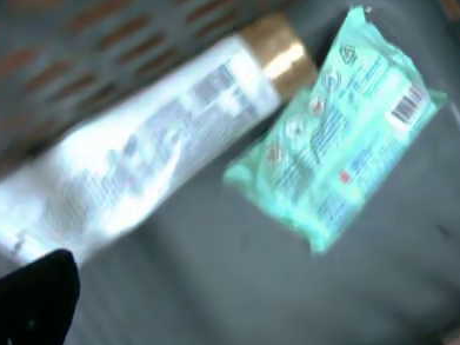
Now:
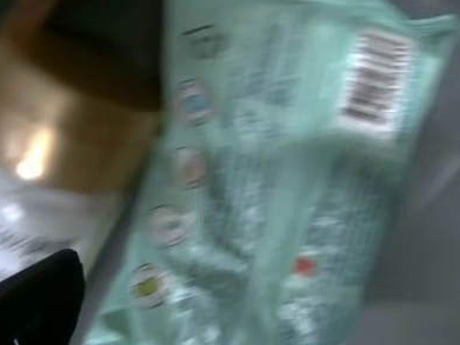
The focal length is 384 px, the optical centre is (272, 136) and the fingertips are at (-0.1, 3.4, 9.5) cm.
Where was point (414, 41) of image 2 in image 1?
[428, 96]
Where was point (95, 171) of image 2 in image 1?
[288, 86]
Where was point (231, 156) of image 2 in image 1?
[333, 110]
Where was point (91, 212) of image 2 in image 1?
[271, 104]
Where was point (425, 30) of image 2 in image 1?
[433, 94]
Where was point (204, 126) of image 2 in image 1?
[330, 92]
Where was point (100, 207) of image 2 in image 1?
[273, 105]
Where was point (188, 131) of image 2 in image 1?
[323, 91]
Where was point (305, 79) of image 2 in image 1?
[380, 91]
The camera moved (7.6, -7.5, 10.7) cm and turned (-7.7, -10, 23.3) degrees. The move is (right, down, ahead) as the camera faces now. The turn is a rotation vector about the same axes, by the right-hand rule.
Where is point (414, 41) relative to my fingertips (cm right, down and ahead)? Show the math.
In image 1: (428, 96)
Lens distortion: small
Without the rotation = (428, 96) rotated by (7.7, 10, -23.3) degrees = (474, -43)
Disparity in y = -43 - 41 = -84 px
Pixels from centre = -43 - 136 = -179 px
Depth = (focal length * move down - pixels from centre * move ahead) / disparity = (384 * (-7.5) - (-179) * 10.7) / (-84) = (-2880 - (-1915.3)) / (-84) = -964.7 / (-84) = 11.5 cm
Right of the camera = (x - centre x) * depth / focal length = (414 - 272) * 11.5 / 384 = 4.3 cm
Down from the camera = (y - centre y) * depth / focal length = (41 - 136) * 11.5 / 384 = -2.8 cm
From the fingertips = (right, down, depth) - fingertips = (4.3, -2.8, 11.5) - (-0.1, 3.4, 9.5) = (4.4, -6.2, 2.0) cm
Between the fingers? no
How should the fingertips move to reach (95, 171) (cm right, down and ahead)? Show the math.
In image 1: (288, 86)
Lens distortion: small
Without the rotation = (288, 86) rotated by (7.7, 10, -23.3) degrees = (323, 16)
Disparity in x = 323 - 95 = 228 px
Pixels from centre = 323 - 272 = 51 px
Depth = (focal length * move right - pixels from centre * move ahead) / disparity = (384 * 7.6 - 51 * 10.7) / 228 = (2918.4 - 545.7) / 228 = 2372.7 / 228 = 10.4 cm
Right of the camera = (x - centre x) * depth / focal length = (95 - 272) * 10.4 / 384 = -4.8 cm
Down from the camera = (y - centre y) * depth / focal length = (171 - 136) * 10.4 / 384 = 0.9 cm
From the fingertips = (right, down, depth) - fingertips = (-4.8, 0.9, 10.4) - (-0.1, 3.4, 9.5) = (-4.7, -2.5, 0.9) cm
Between the fingers? no
